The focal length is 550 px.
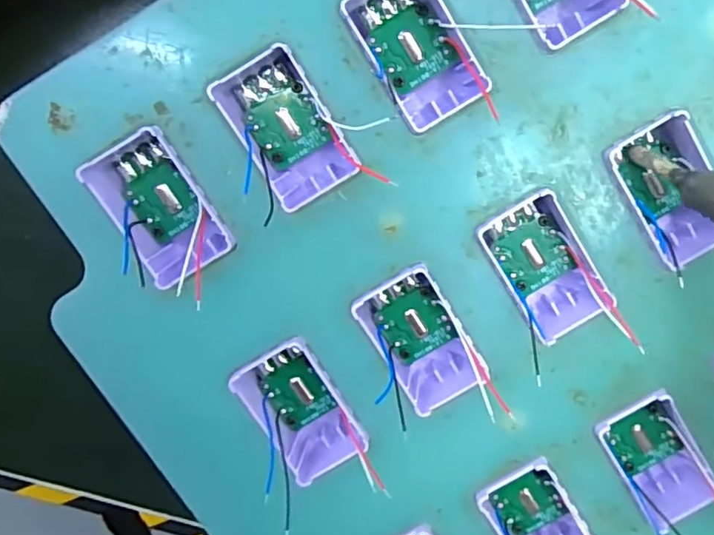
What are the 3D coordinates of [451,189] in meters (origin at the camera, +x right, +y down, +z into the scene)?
(0.021, -0.017, 0.117)

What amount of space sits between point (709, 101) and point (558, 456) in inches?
3.41

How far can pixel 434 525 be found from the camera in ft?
0.46

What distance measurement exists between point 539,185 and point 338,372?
6.1 cm

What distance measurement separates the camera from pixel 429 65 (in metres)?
0.12

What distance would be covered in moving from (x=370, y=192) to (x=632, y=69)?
0.200ft

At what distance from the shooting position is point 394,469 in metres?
0.14

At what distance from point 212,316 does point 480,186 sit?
6.5cm

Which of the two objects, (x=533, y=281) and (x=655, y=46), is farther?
(x=533, y=281)

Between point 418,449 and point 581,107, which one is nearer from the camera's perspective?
point 581,107

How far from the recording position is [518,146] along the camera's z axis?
0.374 feet

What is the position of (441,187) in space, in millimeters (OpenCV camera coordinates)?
(18, -17, 117)

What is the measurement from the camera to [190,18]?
10.8cm

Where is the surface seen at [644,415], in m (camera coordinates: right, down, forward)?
(0.071, 0.036, 0.138)

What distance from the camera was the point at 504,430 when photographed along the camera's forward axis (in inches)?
5.19

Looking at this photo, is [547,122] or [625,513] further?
[625,513]

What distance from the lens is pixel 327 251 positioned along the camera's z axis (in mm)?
122

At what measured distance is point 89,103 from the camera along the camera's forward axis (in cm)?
11.3

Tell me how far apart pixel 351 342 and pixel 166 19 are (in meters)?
0.08

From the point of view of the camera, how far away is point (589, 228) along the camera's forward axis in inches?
4.64

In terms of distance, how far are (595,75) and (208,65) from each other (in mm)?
80
